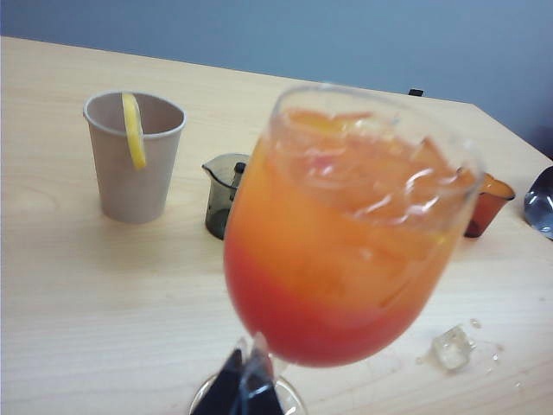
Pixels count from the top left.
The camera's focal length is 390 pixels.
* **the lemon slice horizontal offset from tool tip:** left 4 in
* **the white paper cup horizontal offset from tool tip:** left 5 in
